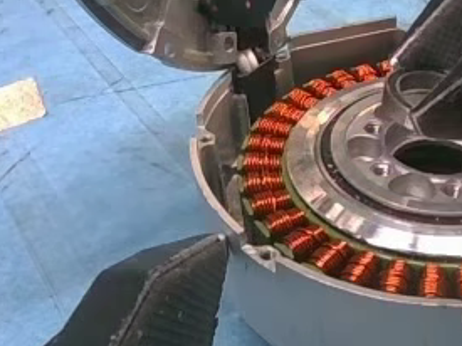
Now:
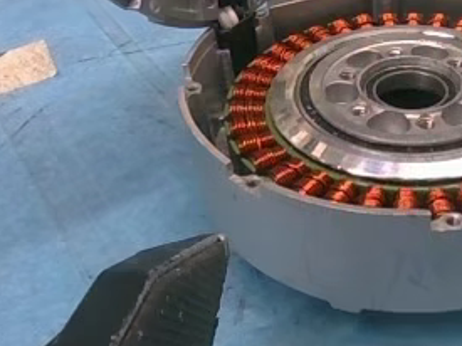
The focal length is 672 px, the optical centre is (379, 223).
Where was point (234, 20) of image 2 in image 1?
[253, 64]
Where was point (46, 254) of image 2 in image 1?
[39, 313]
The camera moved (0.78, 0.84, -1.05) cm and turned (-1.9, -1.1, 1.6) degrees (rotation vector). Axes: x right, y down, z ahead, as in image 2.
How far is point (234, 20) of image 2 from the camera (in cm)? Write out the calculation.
Match in image 1: (253, 64)
Lens distortion: small
With the camera's turn undone = (253, 64) rotated by (1.9, 1.1, -1.6) degrees = (261, 44)
Disparity in x = 261 − 234 = 27 px
Pixels from centre = 261 − 379 = -118 px
Depth = (focal length × move right − pixels from centre × move ahead) / disparity = (672 × 0.78 − (-118) × (-1.05)) / 27 = (524.16 − 123.9) / 27 = 400.26 / 27 = 14.8 cm
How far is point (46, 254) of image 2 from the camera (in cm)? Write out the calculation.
Match in image 1: (39, 313)
Lens distortion: small
With the camera's turn undone = (39, 313) rotated by (1.9, 1.1, -1.6) degrees = (59, 299)
Disparity in y = 299 − 254 = 45 px
Pixels from centre = 299 − 223 = 76 px
Depth = (focal length × move down − pixels from centre × move ahead) / disparity = (672 × 0.84 − 76 × (-1.05)) / 45 = (564.48 − (-79.8)) / 45 = 644.28 / 45 = 14.3 cm
